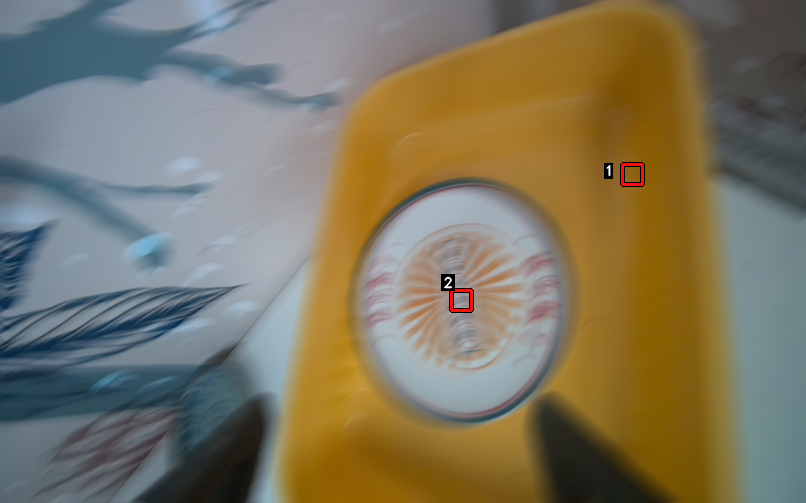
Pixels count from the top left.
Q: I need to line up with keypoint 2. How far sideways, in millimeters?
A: right 51
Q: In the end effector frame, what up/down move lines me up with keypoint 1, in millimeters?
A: up 41
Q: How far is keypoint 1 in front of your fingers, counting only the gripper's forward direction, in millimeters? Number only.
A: 136
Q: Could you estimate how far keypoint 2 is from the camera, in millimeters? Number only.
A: 227
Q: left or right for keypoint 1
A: right
